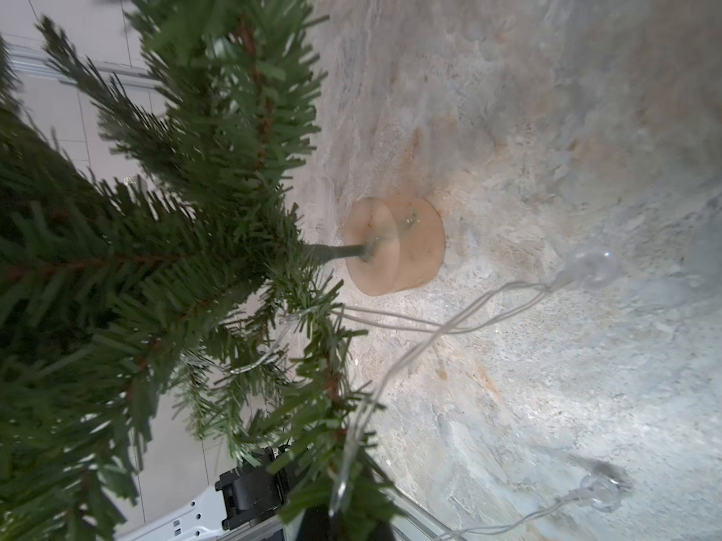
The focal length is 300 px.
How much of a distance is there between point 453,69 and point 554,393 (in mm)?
215

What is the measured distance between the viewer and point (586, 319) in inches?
6.83

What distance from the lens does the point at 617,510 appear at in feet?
0.551

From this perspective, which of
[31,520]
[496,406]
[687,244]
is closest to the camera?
[31,520]

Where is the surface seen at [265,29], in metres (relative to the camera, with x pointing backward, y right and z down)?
(-0.082, -0.026, -0.059)

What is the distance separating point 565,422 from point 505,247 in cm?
10.5

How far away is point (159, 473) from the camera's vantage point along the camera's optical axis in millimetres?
646

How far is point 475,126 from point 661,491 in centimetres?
21.5

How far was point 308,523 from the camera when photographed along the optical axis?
2.41 inches

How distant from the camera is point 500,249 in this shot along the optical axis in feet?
0.693

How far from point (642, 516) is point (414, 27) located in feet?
1.088

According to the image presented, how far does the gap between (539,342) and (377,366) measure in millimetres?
183

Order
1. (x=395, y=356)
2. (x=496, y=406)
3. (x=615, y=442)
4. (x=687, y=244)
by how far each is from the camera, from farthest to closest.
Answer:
(x=395, y=356) > (x=496, y=406) > (x=615, y=442) > (x=687, y=244)

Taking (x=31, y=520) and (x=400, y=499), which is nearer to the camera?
(x=31, y=520)

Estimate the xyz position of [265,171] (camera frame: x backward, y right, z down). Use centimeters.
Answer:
(-11.4, -3.6, -3.4)

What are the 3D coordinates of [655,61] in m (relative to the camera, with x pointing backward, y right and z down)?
(-0.145, 0.128, -0.085)

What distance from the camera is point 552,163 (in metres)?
0.182

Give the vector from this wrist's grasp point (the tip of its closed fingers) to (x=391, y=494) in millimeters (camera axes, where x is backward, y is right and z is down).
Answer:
(-247, 39, 186)

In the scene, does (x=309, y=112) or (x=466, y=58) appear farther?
(x=466, y=58)

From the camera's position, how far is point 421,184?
264mm

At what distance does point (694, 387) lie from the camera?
142 millimetres

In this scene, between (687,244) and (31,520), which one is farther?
(687,244)

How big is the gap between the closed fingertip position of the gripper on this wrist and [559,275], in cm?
15.9

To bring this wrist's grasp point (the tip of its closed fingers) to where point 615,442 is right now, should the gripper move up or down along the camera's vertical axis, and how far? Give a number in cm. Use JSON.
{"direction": "down", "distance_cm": 3.1}

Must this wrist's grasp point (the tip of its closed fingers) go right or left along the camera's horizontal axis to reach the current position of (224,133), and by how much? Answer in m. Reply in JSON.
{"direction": "left", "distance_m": 0.042}

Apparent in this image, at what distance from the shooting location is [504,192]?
0.675ft

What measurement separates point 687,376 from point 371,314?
0.790 feet
